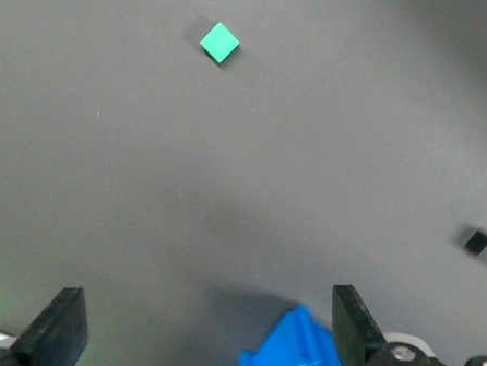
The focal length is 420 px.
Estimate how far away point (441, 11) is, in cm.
55.2
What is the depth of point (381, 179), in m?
0.60
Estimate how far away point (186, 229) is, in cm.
61.5
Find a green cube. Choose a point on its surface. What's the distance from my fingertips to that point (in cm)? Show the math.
Where the fingertips would meet: at (210, 314), depth: about 16.4 cm
Green cube: at (220, 40), depth: about 54.6 cm
Forward = object depth - fingertip depth = 54.6 - 16.4 = 38.2 cm
Right of the fingertips: about -1.2 cm
Down from the fingertips: about -20.8 cm
Total distance = sqrt(forward^2 + right^2 + down^2) = sqrt(38.2^2 + (-1.2)^2 + (-20.8)^2) = 43.5 cm
